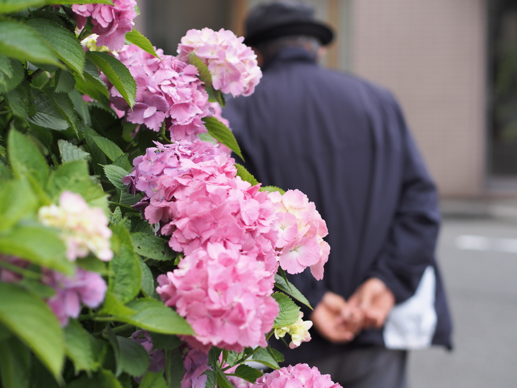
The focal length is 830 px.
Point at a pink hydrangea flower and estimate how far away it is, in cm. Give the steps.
Position in the image: (221, 298)
Edges: (176, 269), (270, 328)
Size in the image = sqrt((270 - 176)**2 + (328 - 269)**2) = 111 px
Physical size ~ 11.9 cm
Depth = focal length * physical size / size in the image = 830 * 11.9 / 111 = 89.0 cm
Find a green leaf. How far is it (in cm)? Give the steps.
Position in the image: (155, 318)
Edges: (113, 314), (191, 328)
Size in the image = sqrt((191 - 113)**2 + (328 - 314)**2) = 79 px
Physical size ~ 8.4 cm
Depth = focal length * physical size / size in the image = 830 * 8.4 / 79 = 88.3 cm
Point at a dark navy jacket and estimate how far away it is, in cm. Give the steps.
Position in the image: (349, 190)
Edges: (279, 52), (427, 345)
Size in the image = sqrt((427 - 279)**2 + (345 - 52)**2) = 328 px
Physical size ~ 83.6 cm
Depth = focal length * physical size / size in the image = 830 * 83.6 / 328 = 211.5 cm
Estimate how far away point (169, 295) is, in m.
0.91
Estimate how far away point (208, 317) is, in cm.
89.4
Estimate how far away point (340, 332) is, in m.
1.99
